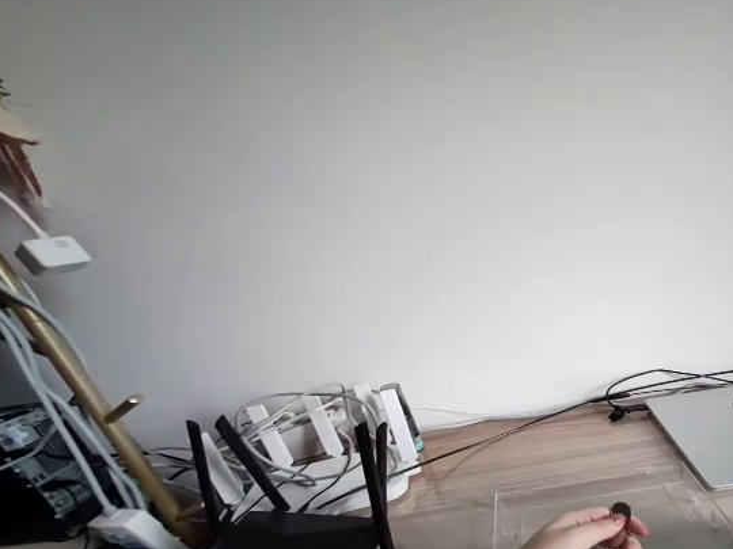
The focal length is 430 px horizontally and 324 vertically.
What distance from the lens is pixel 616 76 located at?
0.568m

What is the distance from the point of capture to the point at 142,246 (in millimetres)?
1067

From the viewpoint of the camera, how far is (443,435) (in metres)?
0.737

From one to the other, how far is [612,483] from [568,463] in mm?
75

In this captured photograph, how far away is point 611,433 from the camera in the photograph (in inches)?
22.07

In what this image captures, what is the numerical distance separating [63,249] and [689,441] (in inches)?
34.69

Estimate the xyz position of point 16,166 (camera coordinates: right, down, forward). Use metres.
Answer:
(-0.423, -0.178, 0.797)

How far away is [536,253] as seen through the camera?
0.706 meters

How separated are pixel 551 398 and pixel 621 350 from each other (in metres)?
0.170

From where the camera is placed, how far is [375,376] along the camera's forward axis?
0.857 m

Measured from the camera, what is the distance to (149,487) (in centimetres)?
76.6

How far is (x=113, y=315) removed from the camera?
1.079 m

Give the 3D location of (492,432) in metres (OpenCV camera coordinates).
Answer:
(0.205, 0.364, 0.691)

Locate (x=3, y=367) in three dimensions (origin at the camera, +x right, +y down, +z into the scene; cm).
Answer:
(-56.3, 21.8, 96.2)

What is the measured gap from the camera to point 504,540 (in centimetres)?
41.6
